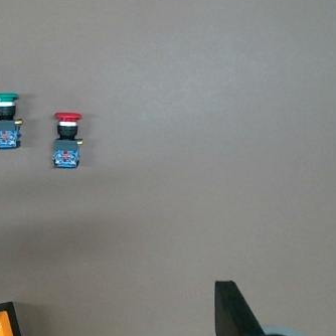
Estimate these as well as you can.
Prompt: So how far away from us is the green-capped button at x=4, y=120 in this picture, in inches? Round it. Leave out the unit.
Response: 21

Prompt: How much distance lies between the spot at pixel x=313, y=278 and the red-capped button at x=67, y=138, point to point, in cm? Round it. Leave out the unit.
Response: 43

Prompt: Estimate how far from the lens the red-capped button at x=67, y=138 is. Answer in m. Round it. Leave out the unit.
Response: 0.54

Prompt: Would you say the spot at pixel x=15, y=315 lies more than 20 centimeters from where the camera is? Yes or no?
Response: yes

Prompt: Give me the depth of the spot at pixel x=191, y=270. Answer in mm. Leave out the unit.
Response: 608

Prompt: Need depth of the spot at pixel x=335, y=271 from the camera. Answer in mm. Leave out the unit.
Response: 635

